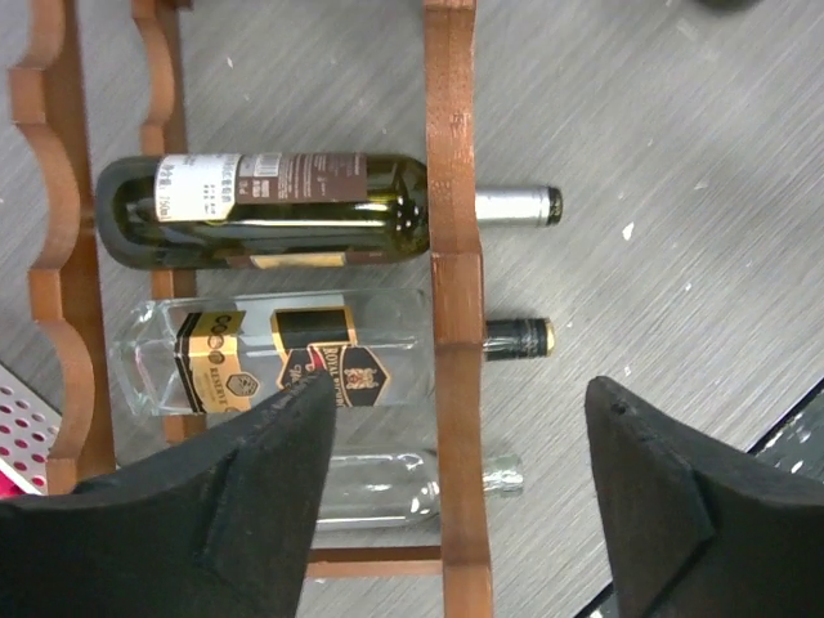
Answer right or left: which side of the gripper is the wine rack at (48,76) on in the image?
left
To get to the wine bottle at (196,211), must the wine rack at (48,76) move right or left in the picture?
right
